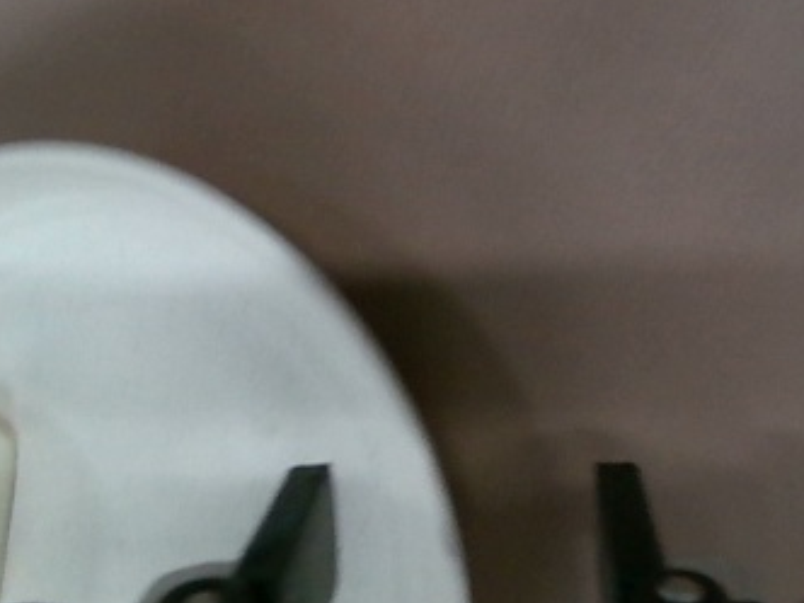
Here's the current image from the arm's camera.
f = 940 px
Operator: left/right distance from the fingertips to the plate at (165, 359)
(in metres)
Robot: 0.067 metres to the left
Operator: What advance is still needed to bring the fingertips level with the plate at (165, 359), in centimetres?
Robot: around 4.2 centimetres
